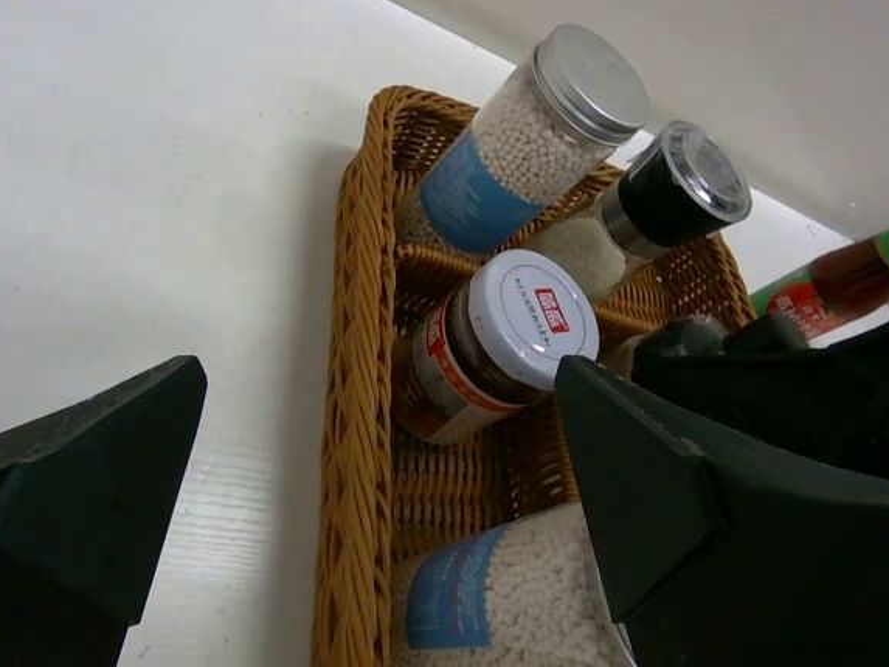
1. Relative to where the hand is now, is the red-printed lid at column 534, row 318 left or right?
The answer is right.
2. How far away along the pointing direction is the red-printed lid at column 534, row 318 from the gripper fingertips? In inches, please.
Estimated 2.8 in.
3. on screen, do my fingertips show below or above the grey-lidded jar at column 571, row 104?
The fingertips appear below the grey-lidded jar at column 571, row 104 in the camera image.
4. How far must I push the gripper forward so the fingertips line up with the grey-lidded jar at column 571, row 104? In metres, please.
Estimated 0.140 m.
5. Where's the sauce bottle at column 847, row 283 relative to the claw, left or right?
It's right for the sauce bottle at column 847, row 283.
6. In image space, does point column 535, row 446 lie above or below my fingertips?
In the photo, point column 535, row 446 is below the fingertips.
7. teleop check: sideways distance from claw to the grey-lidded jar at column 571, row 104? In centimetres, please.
Should be 7.7 cm right.
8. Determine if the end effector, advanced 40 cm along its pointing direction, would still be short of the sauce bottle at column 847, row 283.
No
